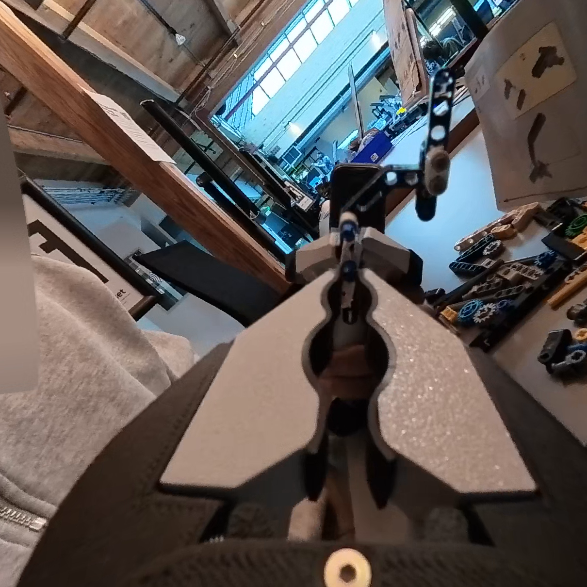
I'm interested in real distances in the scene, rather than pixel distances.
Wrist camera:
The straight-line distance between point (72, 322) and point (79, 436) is 3.4 in.
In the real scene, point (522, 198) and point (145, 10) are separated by 204.1 in, point to point.
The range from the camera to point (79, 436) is 10.8 in.
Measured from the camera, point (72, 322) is 12.5 in away.
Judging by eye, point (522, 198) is 12.8 in from the camera.
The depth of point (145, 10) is 171.7 in.
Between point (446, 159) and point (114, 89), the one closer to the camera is point (446, 159).
